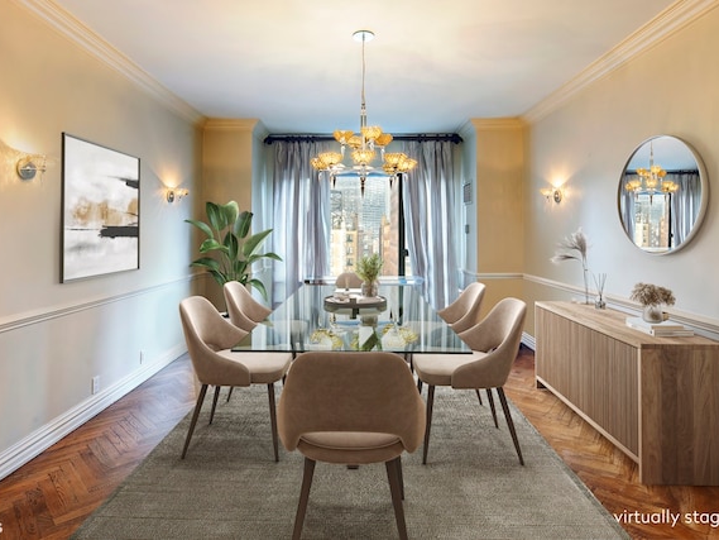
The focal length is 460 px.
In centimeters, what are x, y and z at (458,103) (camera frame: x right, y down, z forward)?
(103, -174, 481)

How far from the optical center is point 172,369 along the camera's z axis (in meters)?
4.42

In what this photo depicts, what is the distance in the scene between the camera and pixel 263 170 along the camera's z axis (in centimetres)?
613

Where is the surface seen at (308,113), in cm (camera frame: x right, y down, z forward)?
(-57, -175, 512)

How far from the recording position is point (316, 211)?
20.4 ft

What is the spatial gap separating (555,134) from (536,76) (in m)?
0.83

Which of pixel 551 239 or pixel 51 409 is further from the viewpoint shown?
pixel 551 239

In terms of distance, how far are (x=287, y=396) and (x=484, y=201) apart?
446 cm

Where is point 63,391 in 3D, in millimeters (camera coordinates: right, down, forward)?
(-1938, 795, 2966)

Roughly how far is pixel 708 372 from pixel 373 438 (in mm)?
1866

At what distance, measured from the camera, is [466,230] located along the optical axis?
611cm

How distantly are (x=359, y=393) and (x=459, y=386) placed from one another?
105 centimetres

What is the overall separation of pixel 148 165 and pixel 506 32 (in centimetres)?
315

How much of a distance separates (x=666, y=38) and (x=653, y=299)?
1.72 m

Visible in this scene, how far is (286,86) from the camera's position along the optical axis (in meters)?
4.22

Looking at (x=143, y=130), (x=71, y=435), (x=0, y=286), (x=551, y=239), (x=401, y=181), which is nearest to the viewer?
(x=0, y=286)

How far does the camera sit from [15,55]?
253cm

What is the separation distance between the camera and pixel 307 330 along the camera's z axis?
251 centimetres

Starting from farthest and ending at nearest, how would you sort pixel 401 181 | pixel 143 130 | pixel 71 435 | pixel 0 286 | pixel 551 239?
pixel 401 181, pixel 551 239, pixel 143 130, pixel 71 435, pixel 0 286

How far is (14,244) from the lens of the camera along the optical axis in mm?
2538

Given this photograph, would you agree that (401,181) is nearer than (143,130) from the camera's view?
No

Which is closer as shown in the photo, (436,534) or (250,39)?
(436,534)

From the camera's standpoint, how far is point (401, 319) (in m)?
2.82
